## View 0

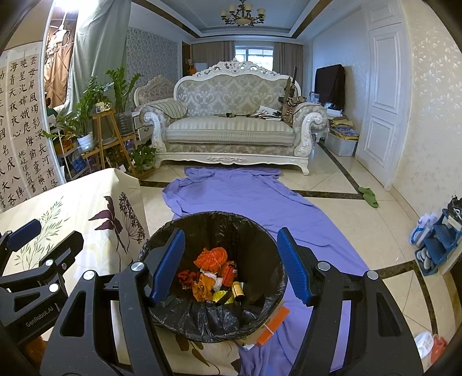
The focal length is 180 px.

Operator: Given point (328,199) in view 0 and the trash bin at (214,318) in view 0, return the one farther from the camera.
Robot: point (328,199) in view 0
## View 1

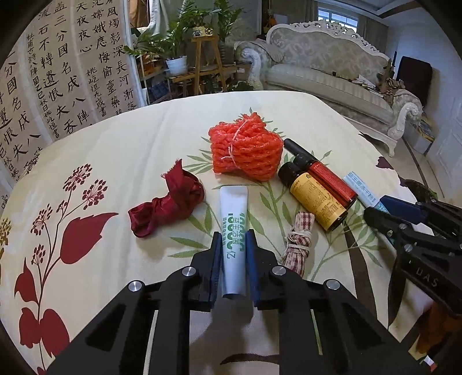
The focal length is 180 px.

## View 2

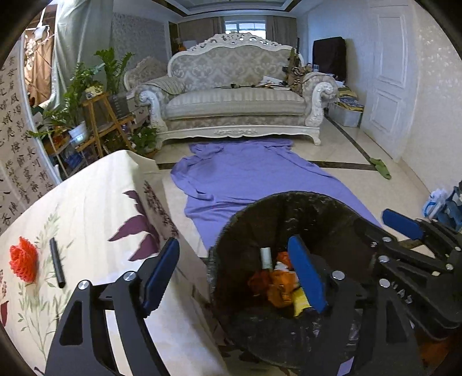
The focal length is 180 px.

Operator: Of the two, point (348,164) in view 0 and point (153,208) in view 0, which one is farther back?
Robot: point (348,164) in view 0
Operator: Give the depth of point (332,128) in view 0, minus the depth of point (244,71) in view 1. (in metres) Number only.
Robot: 0.76
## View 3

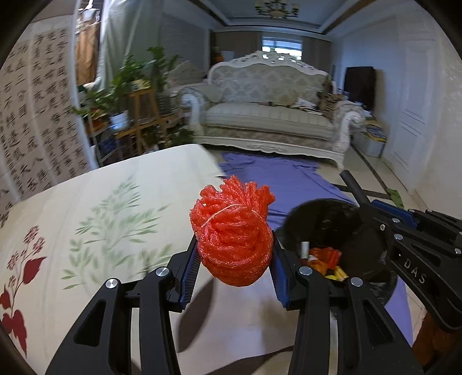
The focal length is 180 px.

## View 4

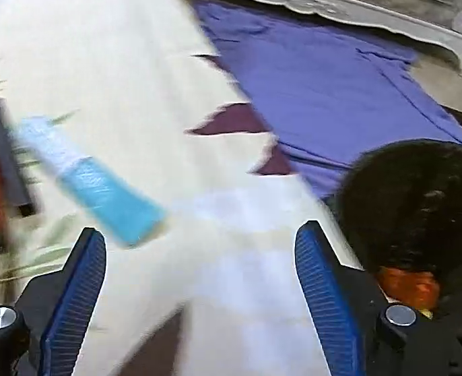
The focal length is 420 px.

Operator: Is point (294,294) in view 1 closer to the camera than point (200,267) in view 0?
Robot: yes
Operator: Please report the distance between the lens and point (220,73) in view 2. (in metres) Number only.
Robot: 1.67
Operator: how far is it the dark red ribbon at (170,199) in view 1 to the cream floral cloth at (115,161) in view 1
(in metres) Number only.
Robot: 0.14
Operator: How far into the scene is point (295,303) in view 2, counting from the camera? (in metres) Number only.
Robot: 0.27
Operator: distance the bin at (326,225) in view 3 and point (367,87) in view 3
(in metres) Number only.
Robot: 3.23
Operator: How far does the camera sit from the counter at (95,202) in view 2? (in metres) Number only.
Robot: 0.21
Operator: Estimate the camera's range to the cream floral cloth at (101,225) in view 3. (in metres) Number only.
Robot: 0.22
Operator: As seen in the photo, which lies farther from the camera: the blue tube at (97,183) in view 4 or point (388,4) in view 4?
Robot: point (388,4) in view 4
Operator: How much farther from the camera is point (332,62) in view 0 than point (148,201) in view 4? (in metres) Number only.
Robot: 2.30
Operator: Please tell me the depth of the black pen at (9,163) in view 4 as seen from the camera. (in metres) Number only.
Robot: 0.19
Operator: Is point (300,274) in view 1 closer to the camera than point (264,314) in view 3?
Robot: yes
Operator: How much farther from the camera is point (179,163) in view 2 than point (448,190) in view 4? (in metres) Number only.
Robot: 1.01
